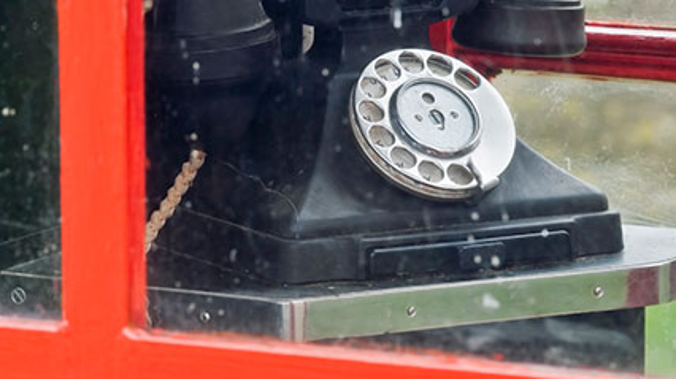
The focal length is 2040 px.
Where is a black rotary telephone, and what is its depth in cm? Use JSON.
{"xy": [361, 108], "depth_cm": 87.5}
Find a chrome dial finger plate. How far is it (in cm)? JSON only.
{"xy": [432, 124], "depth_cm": 88.8}
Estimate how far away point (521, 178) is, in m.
0.877
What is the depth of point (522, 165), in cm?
88.8
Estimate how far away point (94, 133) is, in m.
0.715
